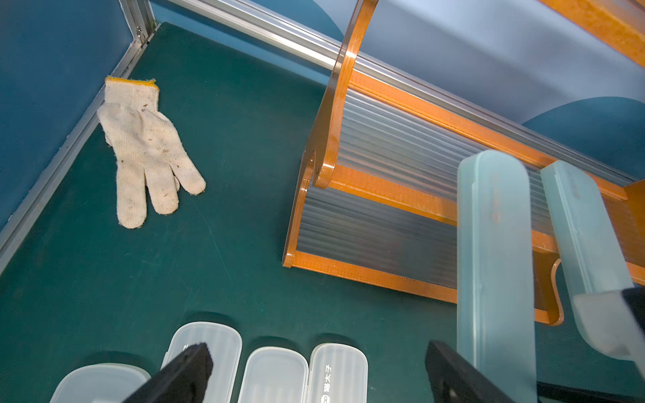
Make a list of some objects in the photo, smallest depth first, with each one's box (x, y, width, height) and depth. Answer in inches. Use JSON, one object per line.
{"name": "orange wooden shelf", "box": [283, 0, 362, 325], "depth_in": 7.6}
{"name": "clear plastic container", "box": [50, 363, 100, 40], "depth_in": 8.5}
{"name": "clear plastic container", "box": [162, 322, 80, 81], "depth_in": 9.9}
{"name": "clear plastic container", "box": [238, 347, 70, 56], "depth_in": 10.1}
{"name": "clear plastic container", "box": [306, 343, 62, 60], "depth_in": 10.7}
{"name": "white cotton glove", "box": [97, 77, 109, 151], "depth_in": 11.8}

